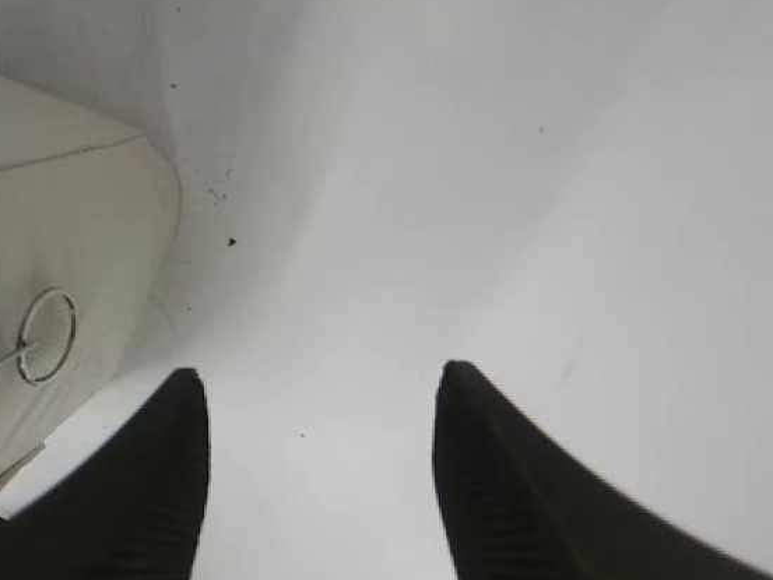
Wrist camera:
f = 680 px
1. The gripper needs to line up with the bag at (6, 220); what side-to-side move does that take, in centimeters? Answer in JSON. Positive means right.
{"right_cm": -8.8}
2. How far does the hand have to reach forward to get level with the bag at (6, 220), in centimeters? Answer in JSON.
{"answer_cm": 8.9}
